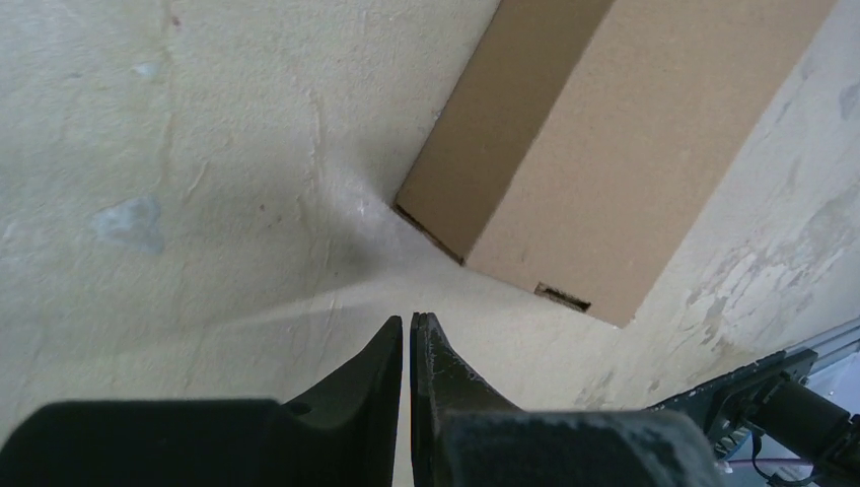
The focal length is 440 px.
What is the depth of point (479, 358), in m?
0.217
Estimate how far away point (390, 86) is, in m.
0.137
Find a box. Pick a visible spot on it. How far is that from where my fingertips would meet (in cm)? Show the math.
Where the fingertips would meet: at (413, 319), depth: about 14.8 cm
Box: at (614, 91), depth: about 11.5 cm
Ahead = object depth - fingertip depth = 11.5 - 14.8 = -3.3 cm
Right of the fingertips: about 5.5 cm
Down from the fingertips: about -6.5 cm
Distance = sqrt(ahead^2 + right^2 + down^2) = sqrt((-3.3)^2 + 5.5^2 + (-6.5)^2) = 9.1 cm
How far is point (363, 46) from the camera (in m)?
0.128
